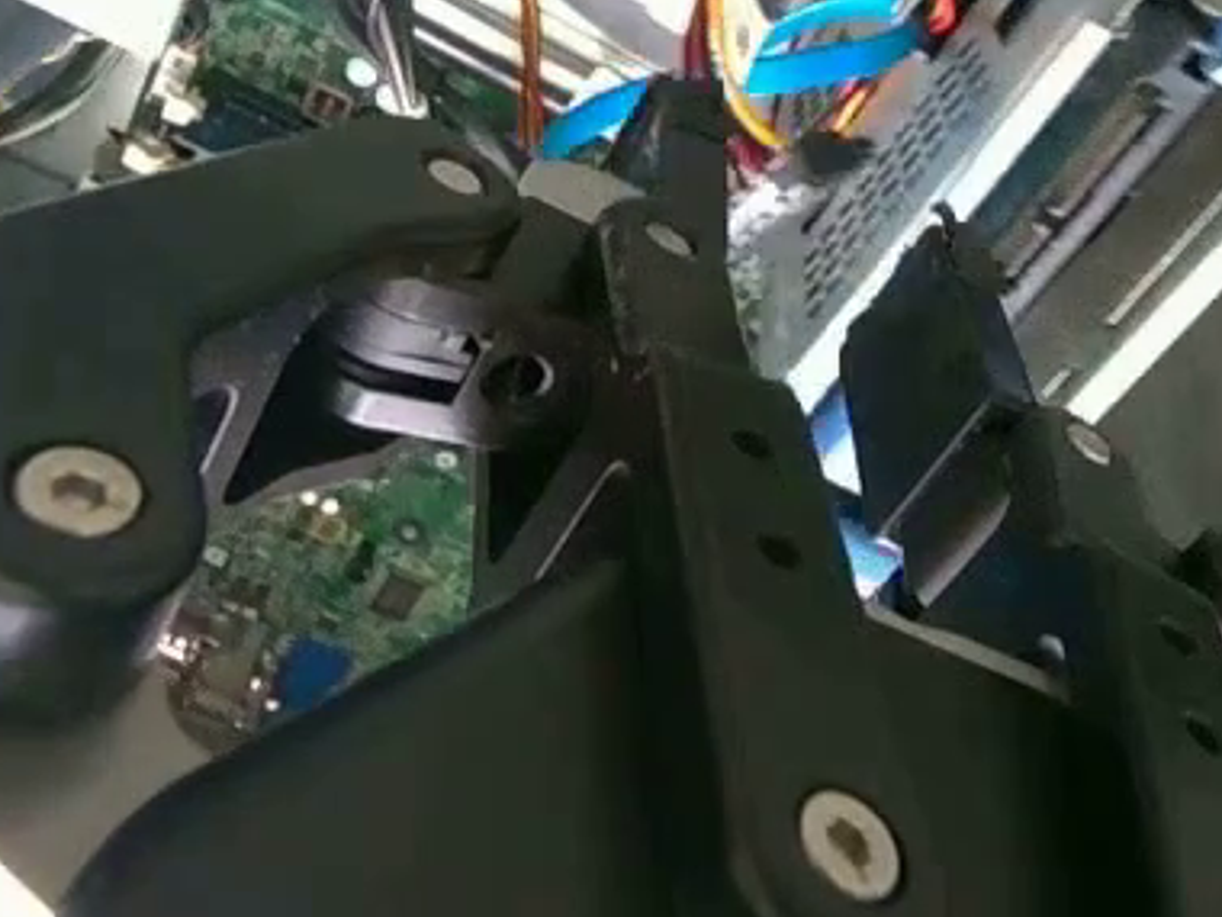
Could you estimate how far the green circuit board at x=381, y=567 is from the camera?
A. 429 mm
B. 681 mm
A

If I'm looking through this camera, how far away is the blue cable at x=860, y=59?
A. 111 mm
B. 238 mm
B

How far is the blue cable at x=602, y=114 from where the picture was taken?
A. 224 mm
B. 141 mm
A

